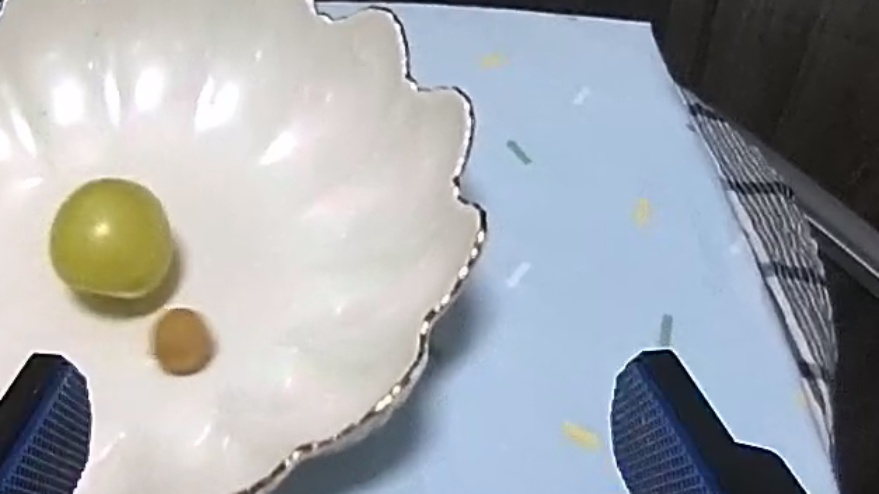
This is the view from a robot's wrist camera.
Report the depth value at the green round fruit. Roughly is fine.
=> Around 31cm.
What gripper opening do I need for the green round fruit? Roughly is fine.
=> 5cm, roughly.
Find the distance between the bowl near (x=302, y=169) and the green round fruit near (x=107, y=239). Roughly is fine.
=> Somewhere around 10cm.
What depth does the camera see the bowl near (x=302, y=169) at? Roughly is fine.
=> About 37cm.
